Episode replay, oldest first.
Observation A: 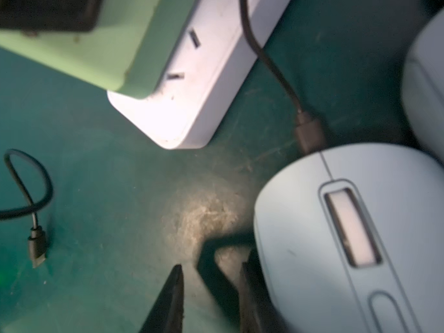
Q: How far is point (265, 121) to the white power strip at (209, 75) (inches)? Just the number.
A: 1.3
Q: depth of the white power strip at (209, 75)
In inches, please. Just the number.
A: 3.0
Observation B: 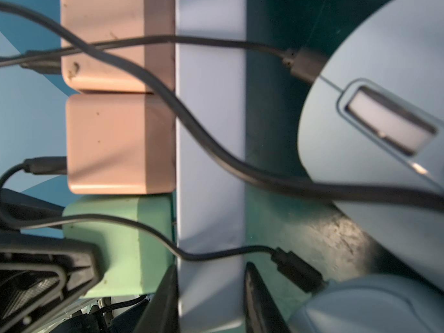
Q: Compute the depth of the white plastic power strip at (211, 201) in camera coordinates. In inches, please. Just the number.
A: 3.3
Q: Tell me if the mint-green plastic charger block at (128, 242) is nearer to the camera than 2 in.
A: No
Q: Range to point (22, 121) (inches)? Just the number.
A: 14.2
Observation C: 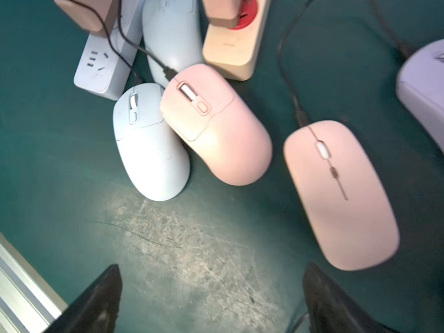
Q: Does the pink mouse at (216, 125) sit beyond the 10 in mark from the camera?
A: No
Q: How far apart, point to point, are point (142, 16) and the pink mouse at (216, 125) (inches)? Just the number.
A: 5.7
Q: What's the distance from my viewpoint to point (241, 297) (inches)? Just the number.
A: 7.8
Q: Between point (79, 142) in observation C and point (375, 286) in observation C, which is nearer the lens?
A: point (375, 286) in observation C
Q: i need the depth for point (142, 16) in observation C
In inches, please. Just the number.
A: 8.5
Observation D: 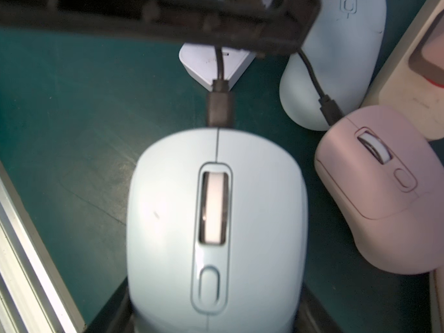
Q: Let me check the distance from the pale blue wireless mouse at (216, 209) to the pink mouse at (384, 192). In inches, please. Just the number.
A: 4.7
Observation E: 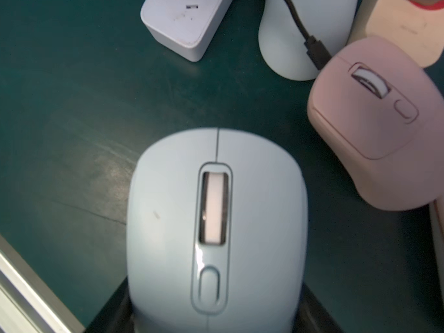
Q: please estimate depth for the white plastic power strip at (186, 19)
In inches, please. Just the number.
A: 5.5
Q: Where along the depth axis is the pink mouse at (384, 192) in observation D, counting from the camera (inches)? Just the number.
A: 5.3
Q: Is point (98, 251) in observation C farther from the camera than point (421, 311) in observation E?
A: Yes
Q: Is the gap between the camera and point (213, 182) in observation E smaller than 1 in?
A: No
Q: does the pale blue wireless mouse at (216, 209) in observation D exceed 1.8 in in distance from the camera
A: Yes
